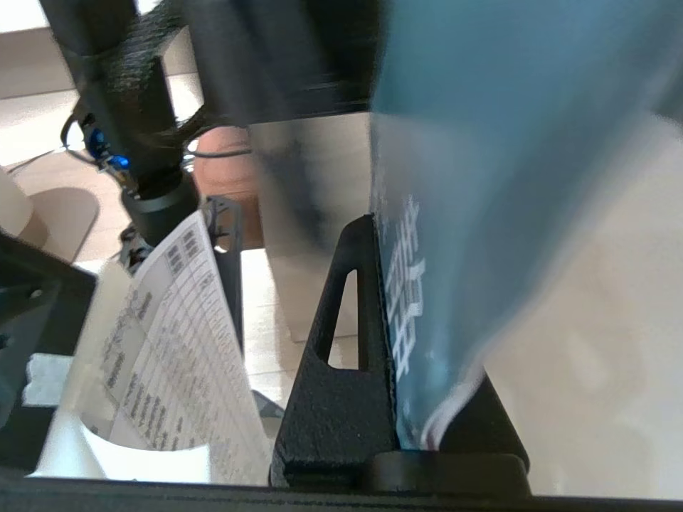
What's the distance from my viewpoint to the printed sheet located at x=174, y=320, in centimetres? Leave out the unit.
27.0

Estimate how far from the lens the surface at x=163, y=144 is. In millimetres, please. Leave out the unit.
433

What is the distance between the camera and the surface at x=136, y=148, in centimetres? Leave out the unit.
41.6

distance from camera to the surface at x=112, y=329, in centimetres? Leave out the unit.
20.5

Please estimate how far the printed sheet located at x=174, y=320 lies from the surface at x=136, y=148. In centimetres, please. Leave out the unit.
22.0

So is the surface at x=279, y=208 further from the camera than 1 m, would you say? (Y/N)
N

